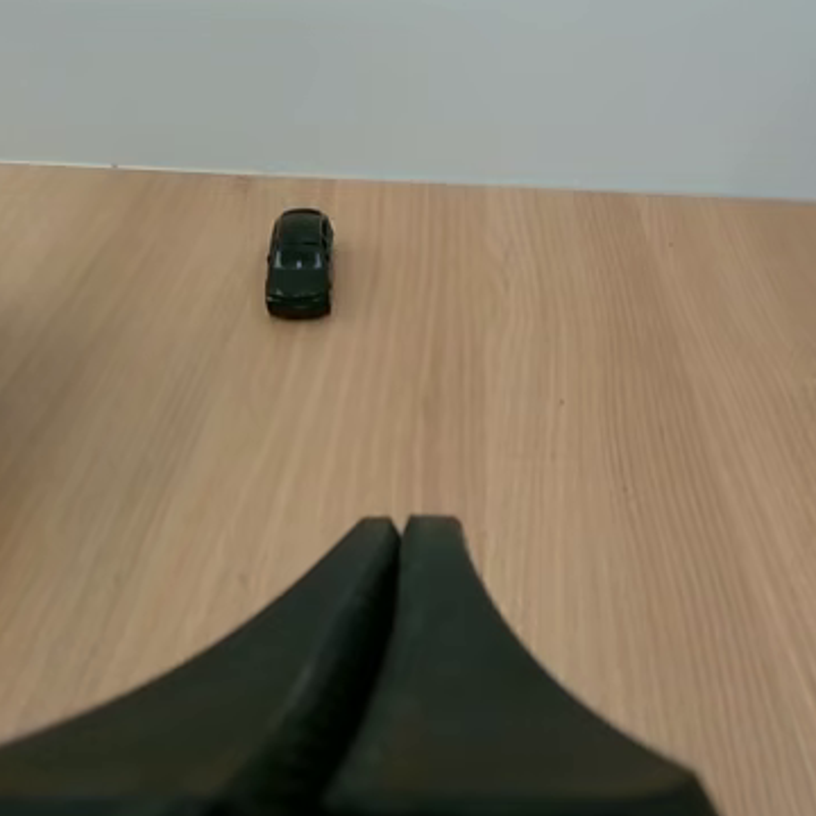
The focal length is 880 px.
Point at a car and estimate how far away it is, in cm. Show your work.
Location: (295, 264)
Edges: (268, 265), (332, 265)
Apparent size = 332 - 268 = 64 px
Real size ≈ 2.7 cm
Depth = focal length × real size / apparent size = 880 × 2.7 / 64 = 37.1 cm
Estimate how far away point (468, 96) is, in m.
0.458
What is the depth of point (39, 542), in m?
0.269
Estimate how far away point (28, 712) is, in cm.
22.4
